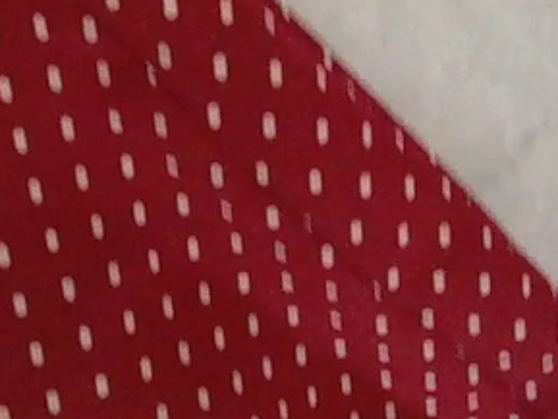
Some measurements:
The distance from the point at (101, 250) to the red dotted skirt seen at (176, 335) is 3.1 centimeters.
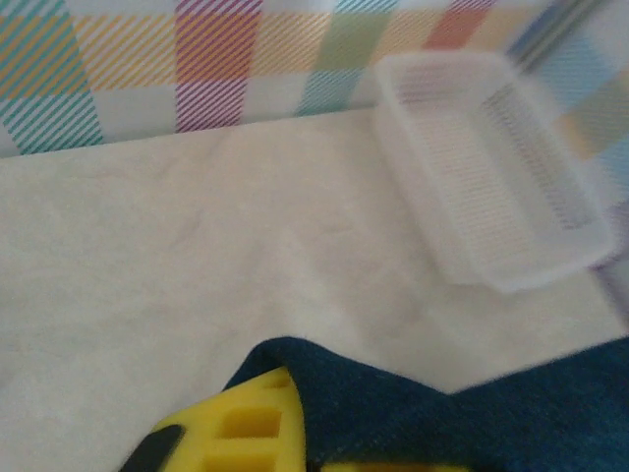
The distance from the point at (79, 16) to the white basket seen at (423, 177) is 38.8 centimeters.
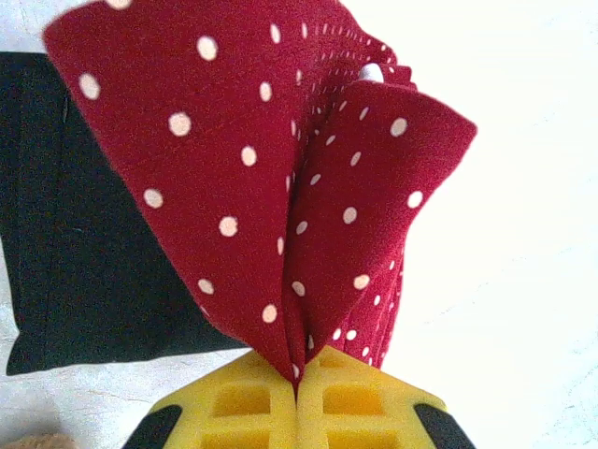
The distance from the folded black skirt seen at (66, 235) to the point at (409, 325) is 27.7 centimeters.
